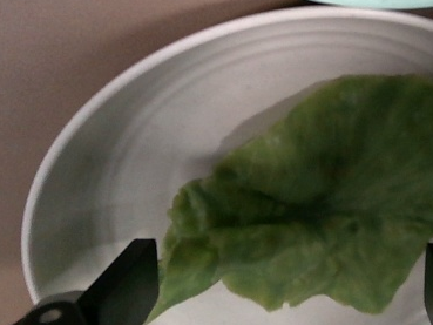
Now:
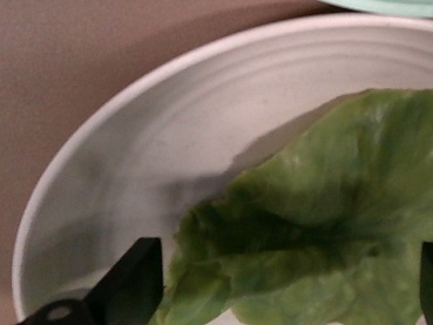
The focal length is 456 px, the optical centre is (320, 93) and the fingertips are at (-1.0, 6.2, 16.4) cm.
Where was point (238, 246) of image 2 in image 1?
[228, 221]
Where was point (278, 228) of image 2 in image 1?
[264, 204]
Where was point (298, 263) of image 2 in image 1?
[282, 236]
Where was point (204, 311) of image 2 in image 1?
[197, 281]
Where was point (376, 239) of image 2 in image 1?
[354, 215]
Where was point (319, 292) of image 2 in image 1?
[303, 264]
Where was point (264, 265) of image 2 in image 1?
[250, 238]
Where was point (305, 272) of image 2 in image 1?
[289, 245]
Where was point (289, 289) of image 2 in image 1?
[274, 260]
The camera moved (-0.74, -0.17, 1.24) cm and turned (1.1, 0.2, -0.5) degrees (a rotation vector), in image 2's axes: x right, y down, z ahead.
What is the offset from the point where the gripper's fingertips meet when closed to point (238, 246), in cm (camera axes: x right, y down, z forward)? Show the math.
In image 1: (228, 221)
Lens distortion: small
With the camera's turn undone = (228, 221) rotated by (-1.1, -0.2, 0.5) degrees = (225, 230)
Shift in y = 230 - 246 = -16 px
Pixels from centre = 230 - 93 = 137 px
Depth = (focal length · move down - pixels from centre · move ahead) / shift = (456 · (-0.17) - 137 · 1.24) / (-16) = (-77.52 - 169.88) / (-16) = -247.4 / (-16) = 15.5 cm
Right of the camera = (x - centre x) · depth / focal length = (238 - 320) · 15.5 / 456 = -2.8 cm
Down from the camera = (y - centre y) · depth / focal length = (246 - 93) · 15.5 / 456 = 5.2 cm
Offset = (right, down, depth) - fingertips = (-2.8, 5.2, 15.5) - (-1.0, 6.2, 16.4) = (-1.8, -1.0, -0.9) cm
Between the fingers? maybe
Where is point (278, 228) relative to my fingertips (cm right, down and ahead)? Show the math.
In image 1: (264, 204)
Lens distortion: small
With the camera's turn undone = (264, 204) rotated by (-1.1, -0.2, 0.5) degrees = (261, 213)
Shift in x = 261 - 278 = -17 px
Pixels from centre = 261 - 320 = -59 px
Depth = (focal length · move right - pixels from centre · move ahead) / shift = (456 · (-0.74) - (-59) · 1.24) / (-17) = (-337.44 - (-73.16)) / (-17) = -264.28 / (-17) = 15.5 cm
Right of the camera = (x - centre x) · depth / focal length = (278 - 320) · 15.5 / 456 = -1.4 cm
Down from the camera = (y - centre y) · depth / focal length = (228 - 93) · 15.5 / 456 = 4.6 cm
Offset = (right, down, depth) - fingertips = (-1.4, 4.6, 15.5) - (-1.0, 6.2, 16.4) = (-0.4, -1.6, -0.9) cm
Between the fingers? maybe
